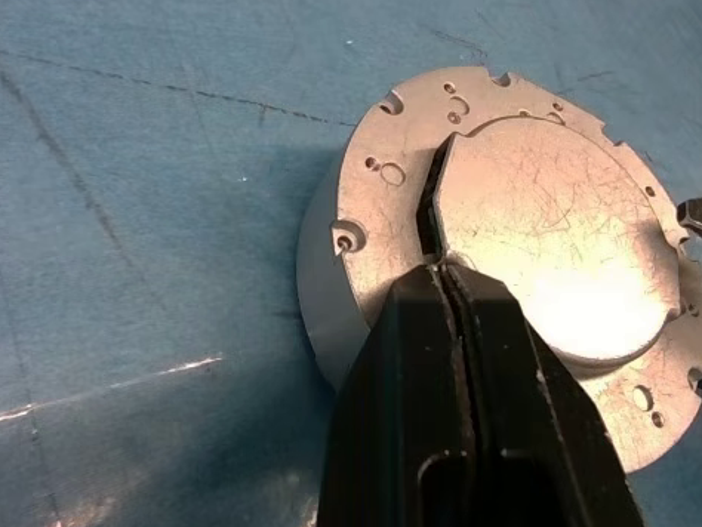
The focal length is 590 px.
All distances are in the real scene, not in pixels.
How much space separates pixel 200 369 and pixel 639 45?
299 mm

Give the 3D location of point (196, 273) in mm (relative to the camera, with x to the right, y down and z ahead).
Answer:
(-32, 2, 123)

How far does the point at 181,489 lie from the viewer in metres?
0.106

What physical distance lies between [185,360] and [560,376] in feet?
0.239

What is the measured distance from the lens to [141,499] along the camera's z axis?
0.102m

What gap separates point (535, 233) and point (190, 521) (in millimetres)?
83

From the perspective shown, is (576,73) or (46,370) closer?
(46,370)

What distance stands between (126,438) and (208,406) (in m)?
0.015

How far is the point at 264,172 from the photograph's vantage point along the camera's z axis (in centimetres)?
14.2

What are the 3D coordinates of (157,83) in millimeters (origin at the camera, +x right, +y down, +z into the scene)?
(-45, -42, 137)

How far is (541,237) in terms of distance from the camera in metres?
0.116

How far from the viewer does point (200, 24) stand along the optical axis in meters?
0.151

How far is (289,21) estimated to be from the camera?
16.9cm

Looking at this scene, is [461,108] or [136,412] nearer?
[136,412]

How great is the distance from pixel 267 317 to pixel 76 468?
0.045 meters

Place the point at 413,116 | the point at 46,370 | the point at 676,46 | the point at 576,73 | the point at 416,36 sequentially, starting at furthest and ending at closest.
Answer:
the point at 676,46, the point at 576,73, the point at 416,36, the point at 413,116, the point at 46,370

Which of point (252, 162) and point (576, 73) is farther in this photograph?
point (576, 73)

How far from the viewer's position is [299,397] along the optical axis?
0.124 metres

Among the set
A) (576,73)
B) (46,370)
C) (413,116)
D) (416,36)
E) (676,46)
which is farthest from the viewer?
(676,46)

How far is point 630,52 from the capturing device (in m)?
0.290

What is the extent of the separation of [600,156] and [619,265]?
28 mm

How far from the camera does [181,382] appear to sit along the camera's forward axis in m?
0.113

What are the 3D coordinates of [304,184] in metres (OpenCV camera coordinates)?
(-0.011, -0.020, 0.147)
